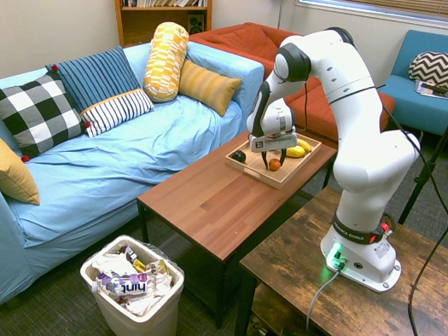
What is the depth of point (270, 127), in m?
1.23
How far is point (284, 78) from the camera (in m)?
1.06
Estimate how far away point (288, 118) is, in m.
1.24
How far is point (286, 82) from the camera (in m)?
1.07
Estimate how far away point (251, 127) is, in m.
1.26
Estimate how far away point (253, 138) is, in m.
1.41
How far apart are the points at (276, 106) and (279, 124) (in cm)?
8.1
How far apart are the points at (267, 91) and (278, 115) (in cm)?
15.2
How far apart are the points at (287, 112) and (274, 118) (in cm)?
5.4
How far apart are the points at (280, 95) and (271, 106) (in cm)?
5.3
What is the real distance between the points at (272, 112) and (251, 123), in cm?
8.8
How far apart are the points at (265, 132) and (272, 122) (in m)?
0.04
